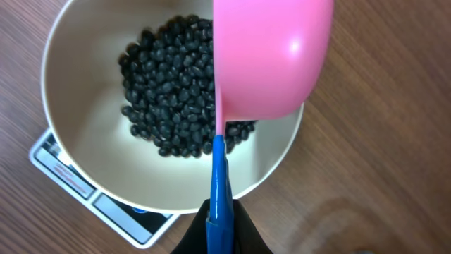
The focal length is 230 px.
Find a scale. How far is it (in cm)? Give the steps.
Position in the image: (139, 225)
Endpoints: (32, 148), (162, 234)
Size in the image = sqrt((162 - 32)^2 + (234 - 148)^2) = 156 px
Physical size: about 15.4 cm
Distance from the camera = focal length * physical size / size in the image = 230 * 15.4 / 156 = 22.7 cm
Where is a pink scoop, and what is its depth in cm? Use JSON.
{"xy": [271, 32], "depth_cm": 8.6}
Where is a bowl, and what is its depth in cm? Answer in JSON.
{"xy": [160, 184], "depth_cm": 17.7}
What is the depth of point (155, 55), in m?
0.19
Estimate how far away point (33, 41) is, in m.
0.24
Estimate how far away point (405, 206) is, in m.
0.28
